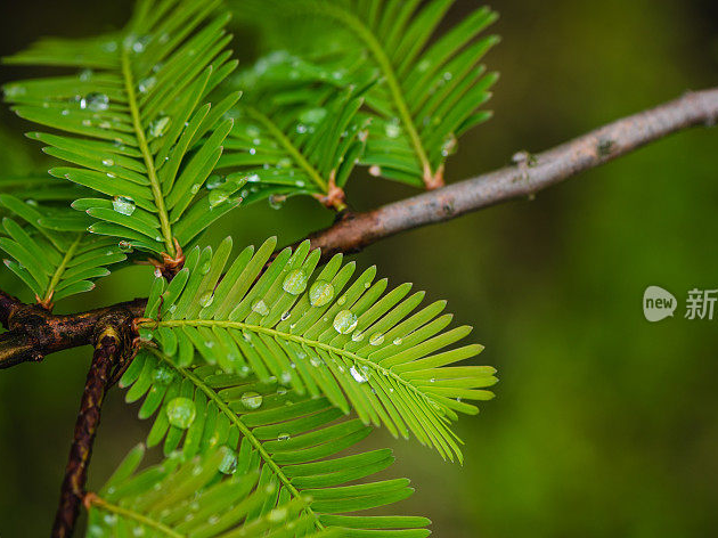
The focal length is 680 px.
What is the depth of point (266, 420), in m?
0.117
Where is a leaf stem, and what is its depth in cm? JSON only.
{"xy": [146, 154], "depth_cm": 12.7}
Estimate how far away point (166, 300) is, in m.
0.116
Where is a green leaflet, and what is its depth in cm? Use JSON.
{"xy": [323, 337], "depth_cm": 11.8}
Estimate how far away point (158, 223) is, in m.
0.125
